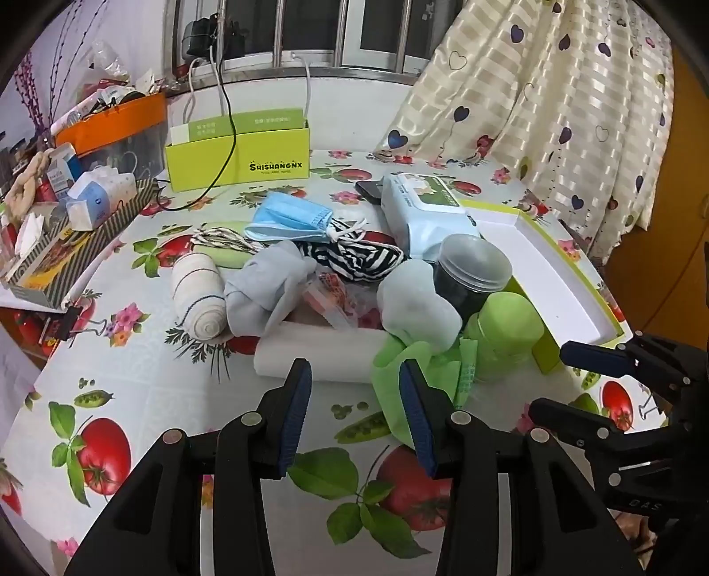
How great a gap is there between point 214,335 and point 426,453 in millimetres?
182

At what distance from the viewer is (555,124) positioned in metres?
0.43

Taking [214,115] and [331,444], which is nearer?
[331,444]

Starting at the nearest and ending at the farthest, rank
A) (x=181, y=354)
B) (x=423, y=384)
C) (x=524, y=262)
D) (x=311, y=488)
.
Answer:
(x=423, y=384)
(x=311, y=488)
(x=181, y=354)
(x=524, y=262)

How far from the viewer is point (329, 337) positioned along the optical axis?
0.643ft

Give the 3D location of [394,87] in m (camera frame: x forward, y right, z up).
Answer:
(0.483, 0.096, 0.482)

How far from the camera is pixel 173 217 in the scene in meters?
0.34

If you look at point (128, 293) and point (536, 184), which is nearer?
point (128, 293)

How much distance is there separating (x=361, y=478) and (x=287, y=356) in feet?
0.32

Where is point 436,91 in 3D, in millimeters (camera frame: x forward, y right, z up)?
(468, 192, 471)

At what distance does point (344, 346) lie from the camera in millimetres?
191

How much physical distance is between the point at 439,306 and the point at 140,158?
68.0 cm

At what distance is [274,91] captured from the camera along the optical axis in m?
0.47

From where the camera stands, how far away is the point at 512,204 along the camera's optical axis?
18.42 inches

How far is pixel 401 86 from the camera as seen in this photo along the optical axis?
1.581ft

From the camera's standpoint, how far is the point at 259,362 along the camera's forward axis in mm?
180

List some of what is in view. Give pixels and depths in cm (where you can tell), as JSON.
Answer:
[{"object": "rolled bandage", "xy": [197, 292], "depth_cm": 18.6}, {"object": "curtain", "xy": [553, 110]}, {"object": "grey cloth", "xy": [265, 283], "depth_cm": 18.6}, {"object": "white roll", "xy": [319, 354], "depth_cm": 18.6}, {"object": "green cloth", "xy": [391, 382], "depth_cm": 16.1}, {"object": "green box", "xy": [239, 150], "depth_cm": 39.2}]

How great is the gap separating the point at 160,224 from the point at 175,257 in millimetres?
112
